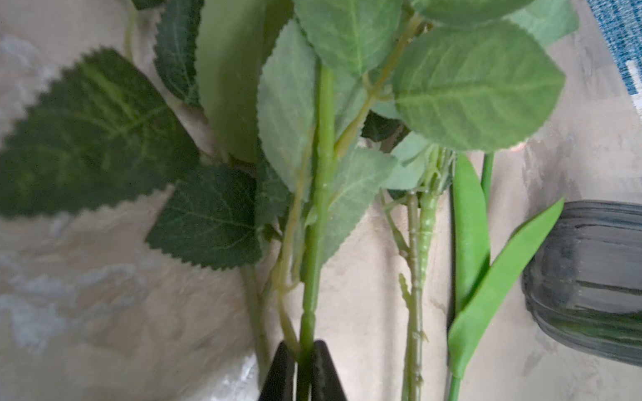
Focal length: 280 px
Question: How far into the scene is the flower stem seen at 321,215, counting from the camera?
Answer: Roughly 7.9 cm.

Question: How far into the scene is point 60,90, counting from the camera?
Answer: Roughly 6.7 cm.

Question: How far into the scene is point 109,38, counting from the camera?
Answer: Roughly 7.4 cm.

Question: How far into the scene is point 307,285, counting from the camera?
Answer: Roughly 8.3 cm.

